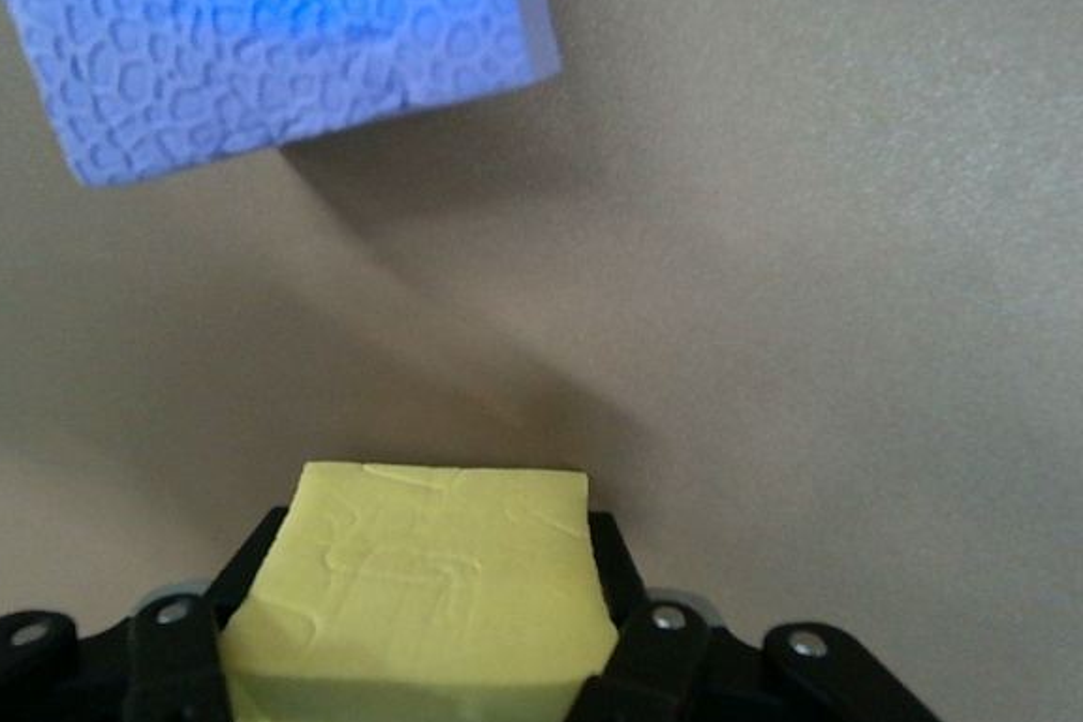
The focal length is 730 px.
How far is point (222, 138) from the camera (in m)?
0.083
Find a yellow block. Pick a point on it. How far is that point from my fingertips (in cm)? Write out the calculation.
Where the fingertips would meet: at (441, 567), depth ≈ 16.4 cm
Yellow block: at (420, 602), depth ≈ 11.7 cm
Ahead = object depth - fingertip depth = 11.7 - 16.4 = -4.7 cm
Right of the fingertips ≈ 0.0 cm
Down from the fingertips ≈ -1.2 cm
Total distance = √(ahead² + right² + down²) = √((-4.7)² + 0.0² + (-1.2)²) = 4.9 cm
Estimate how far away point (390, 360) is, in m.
0.157
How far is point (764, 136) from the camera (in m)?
0.133
